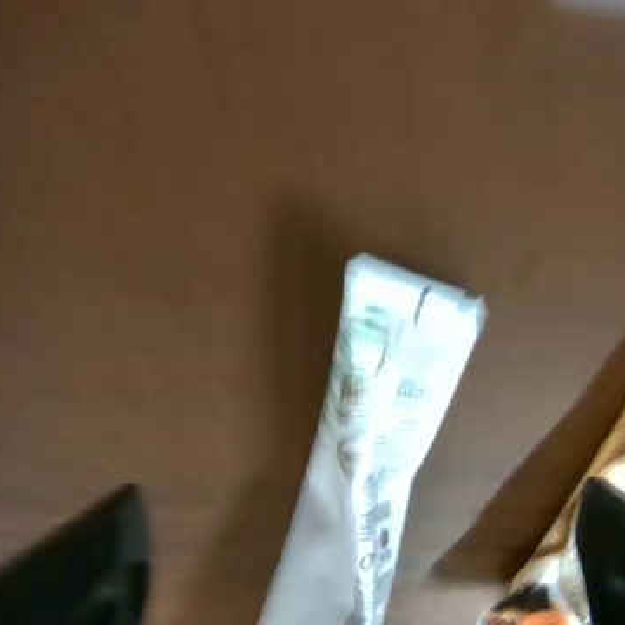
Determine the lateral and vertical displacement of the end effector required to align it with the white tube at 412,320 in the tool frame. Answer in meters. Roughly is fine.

right: 0.02; down: 0.04

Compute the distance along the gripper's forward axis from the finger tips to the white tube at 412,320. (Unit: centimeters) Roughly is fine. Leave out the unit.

14

